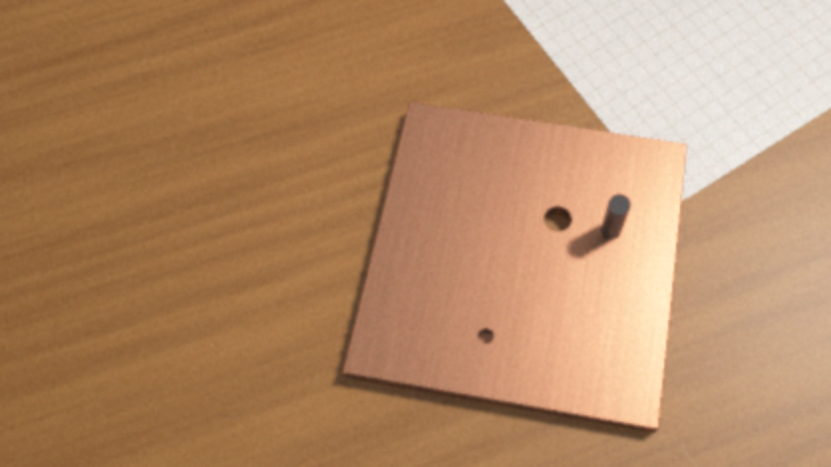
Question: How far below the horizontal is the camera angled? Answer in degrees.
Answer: 67

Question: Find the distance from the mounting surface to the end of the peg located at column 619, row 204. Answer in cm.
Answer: 3

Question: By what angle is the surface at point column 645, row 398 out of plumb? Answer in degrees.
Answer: 90

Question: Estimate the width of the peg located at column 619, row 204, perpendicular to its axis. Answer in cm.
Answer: 1

